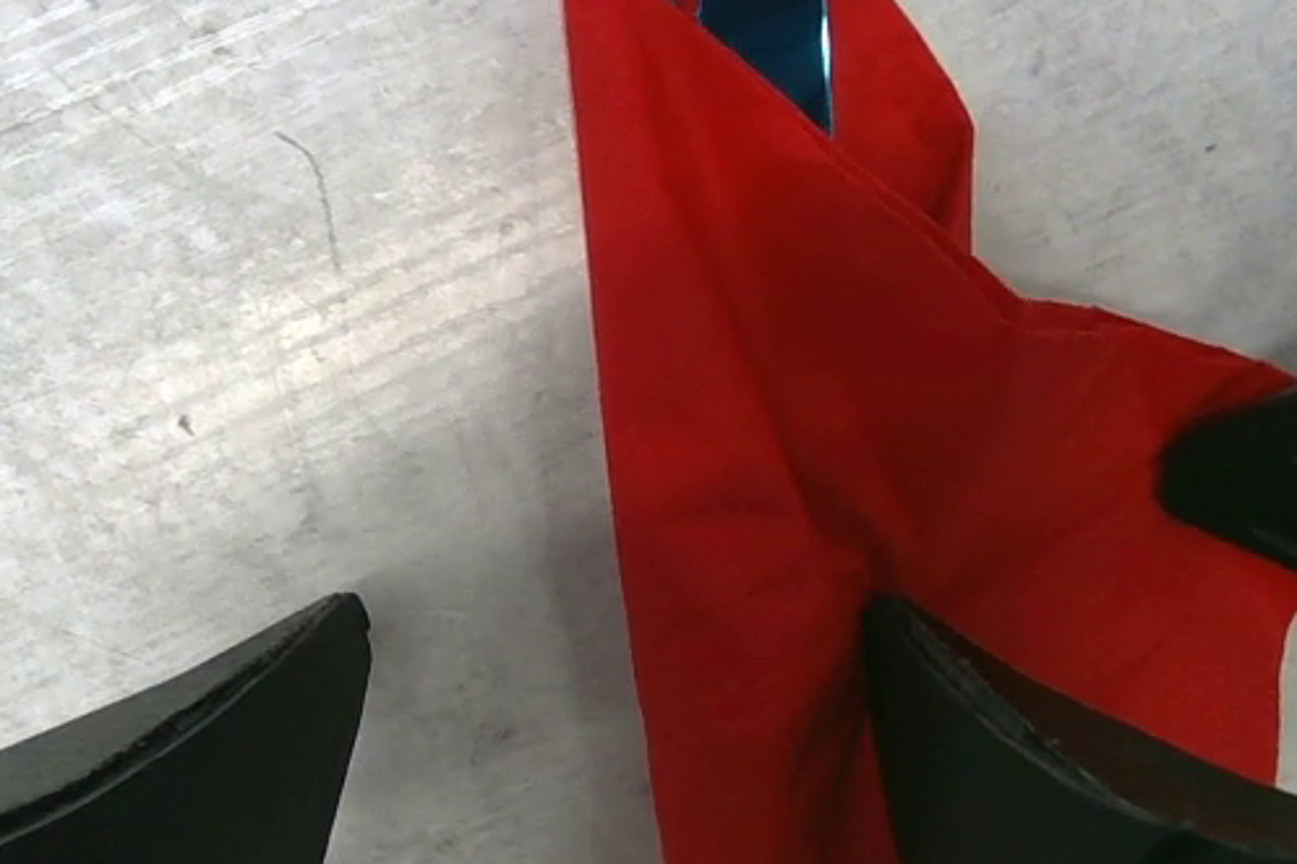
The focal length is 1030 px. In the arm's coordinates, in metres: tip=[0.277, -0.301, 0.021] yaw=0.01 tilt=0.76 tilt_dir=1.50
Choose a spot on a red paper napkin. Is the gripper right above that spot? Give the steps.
Red paper napkin: pixel (844, 418)
Going straight down, the gripper lands at: (615, 612)
Error right in the picture ≈ 0.032 m
Error up in the picture ≈ 0.029 m
Picture right, in the arm's axes = (cos(yaw), sin(yaw)) = (cos(0.01), sin(0.01)) = (1.000, 0.010)
Picture up, in the arm's axes = (-sin(yaw), cos(yaw)) = (-0.010, 1.000)
Move = error right * picture right + error up * picture up = 0.032 * (1.000, 0.010) + 0.029 * (-0.010, 1.000) = (0.032, 0.029) m
New position = tip + move = (0.277, -0.301) + (0.032, 0.029) = (0.309, -0.272) m
Length of the move = sqrt(0.032^2 + 0.029^2) = 0.043 m
Lined up (within 0.02 m)? 0.043 >= 0.02, so no
